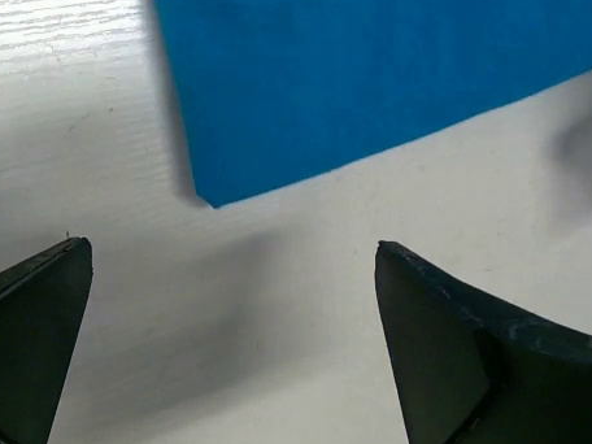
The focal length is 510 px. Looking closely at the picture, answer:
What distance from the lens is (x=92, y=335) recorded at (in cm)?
18.4

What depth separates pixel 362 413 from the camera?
0.834 feet

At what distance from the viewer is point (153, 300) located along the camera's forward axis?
0.191 meters

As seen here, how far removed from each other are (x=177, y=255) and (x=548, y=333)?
0.135 m

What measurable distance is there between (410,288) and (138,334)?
116 millimetres

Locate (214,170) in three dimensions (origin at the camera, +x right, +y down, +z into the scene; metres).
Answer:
(-0.030, -0.019, 0.184)

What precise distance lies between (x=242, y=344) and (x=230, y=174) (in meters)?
0.073

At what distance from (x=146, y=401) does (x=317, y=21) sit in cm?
16.0

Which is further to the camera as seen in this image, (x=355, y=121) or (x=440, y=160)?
(x=440, y=160)

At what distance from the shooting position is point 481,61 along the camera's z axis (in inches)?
8.64

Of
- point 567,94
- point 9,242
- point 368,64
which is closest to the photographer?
point 9,242

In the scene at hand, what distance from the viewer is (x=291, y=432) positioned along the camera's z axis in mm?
238

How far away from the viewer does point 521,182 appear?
10.26 inches

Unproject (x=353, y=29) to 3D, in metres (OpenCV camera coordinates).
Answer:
(0.021, -0.072, 0.188)

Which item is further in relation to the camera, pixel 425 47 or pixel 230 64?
pixel 425 47

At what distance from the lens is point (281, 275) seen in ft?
0.698

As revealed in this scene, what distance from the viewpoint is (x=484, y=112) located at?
23.7 centimetres

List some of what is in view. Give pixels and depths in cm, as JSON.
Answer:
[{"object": "blue cloth", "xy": [388, 21], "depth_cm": 19.3}]
